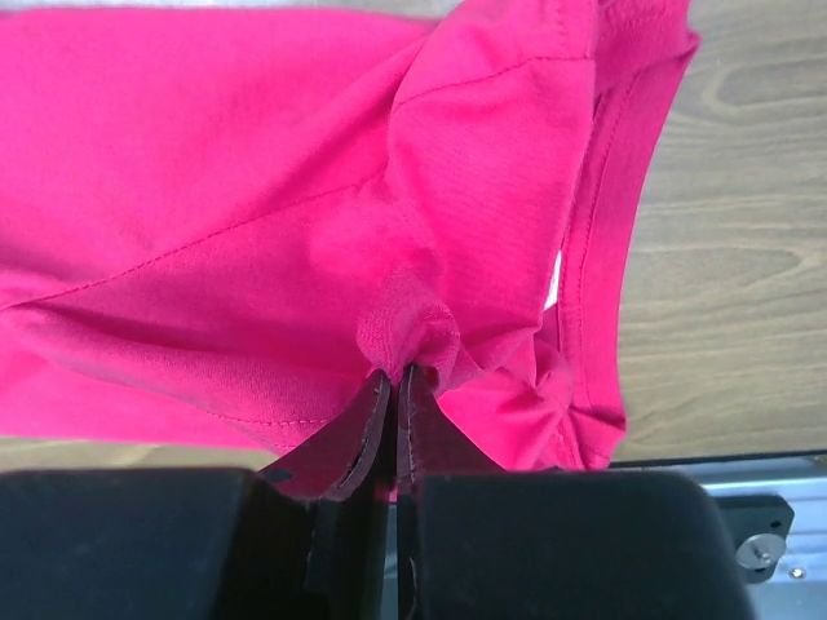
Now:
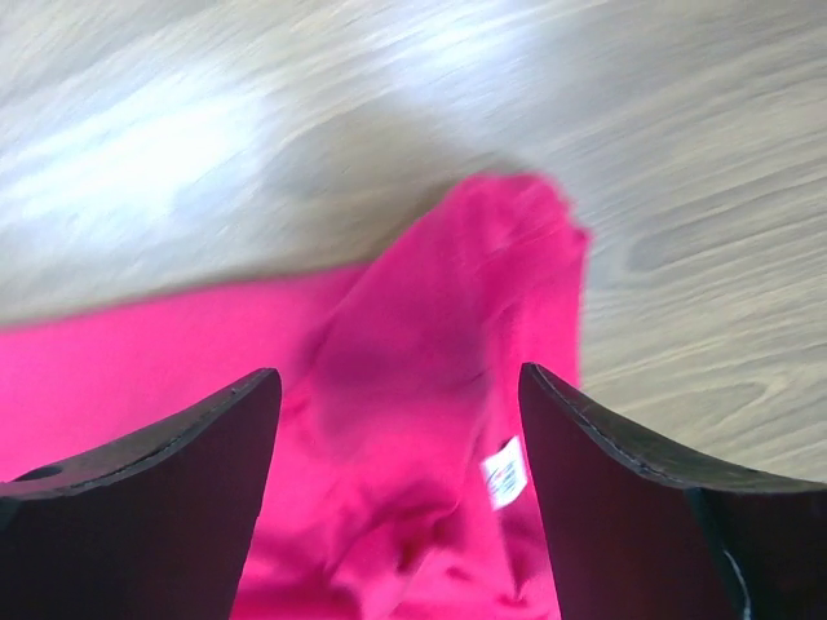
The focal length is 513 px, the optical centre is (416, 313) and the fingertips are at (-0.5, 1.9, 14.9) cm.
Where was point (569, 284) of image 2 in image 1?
[667, 84]
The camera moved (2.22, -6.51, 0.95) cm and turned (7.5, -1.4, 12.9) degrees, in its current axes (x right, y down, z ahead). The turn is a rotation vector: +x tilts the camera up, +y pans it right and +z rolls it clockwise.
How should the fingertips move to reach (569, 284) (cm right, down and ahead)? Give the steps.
Match in image 1: (667, 84)
Lens distortion: small
Without the rotation = (667, 84) rotated by (-7.5, 1.4, -12.9) degrees = (621, 110)
Disparity in y = 110 - 284 = -174 px
Pixels from centre = 110 - 313 = -203 px
Depth = (focal length * move down - pixels from centre * move ahead) / disparity = (513 * (-6.51) - (-203) * 0.95) / (-174) = (-3339.63 - (-192.85)) / (-174) = -3146.78 / (-174) = 18.1 cm
Right of the camera = (x - centre x) * depth / focal length = (569 - 416) * 18.1 / 513 = 5.4 cm
Down from the camera = (y - centre y) * depth / focal length = (284 - 313) * 18.1 / 513 = -1.0 cm
From the fingertips = (right, down, depth) - fingertips = (5.4, -1.0, 18.1) - (-0.5, 1.9, 14.9) = (5.9, -2.9, 3.2) cm
Would closing now pinch that exact spot? no
